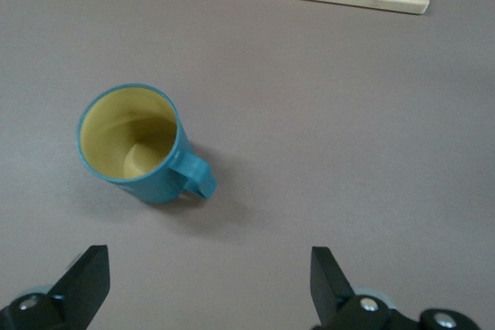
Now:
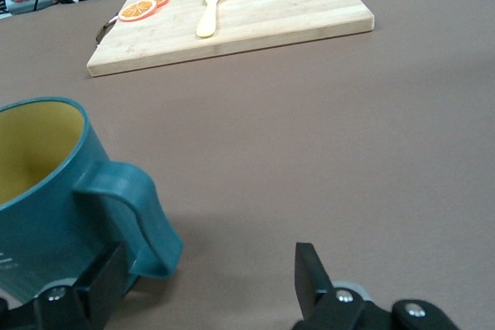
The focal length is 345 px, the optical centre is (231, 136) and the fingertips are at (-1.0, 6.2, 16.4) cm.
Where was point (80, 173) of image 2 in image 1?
[173, 159]
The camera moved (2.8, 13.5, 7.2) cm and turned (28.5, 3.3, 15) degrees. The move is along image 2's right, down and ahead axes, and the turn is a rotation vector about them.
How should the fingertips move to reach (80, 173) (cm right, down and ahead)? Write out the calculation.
Same point in image 1: (173, 159)
Lens distortion: small
Without the rotation = (173, 159) rotated by (-28.5, -3.3, -15) degrees = (174, 376)
Shift in y = 376 − 173 = 203 px
Pixels from centre = 376 − 136 = 240 px
Depth = (focal length × move down − pixels from centre × move ahead) ÷ shift = (345 × 13.5 − 240 × 7.2) ÷ 203 = (4657.5 − 1728) ÷ 203 = 2929.5 ÷ 203 = 14.4 cm
Right of the camera = (x − centre x) × depth ÷ focal length = (80 − 231) × 14.4 ÷ 345 = -6.3 cm
Down from the camera = (y − centre y) × depth ÷ focal length = (173 − 136) × 14.4 ÷ 345 = 1.5 cm
From the fingertips = (right, down, depth) − fingertips = (-6.3, 1.5, 14.4) − (-1.0, 6.2, 16.4) = (-5.3, -4.7, -2.0) cm
Between the fingers? no
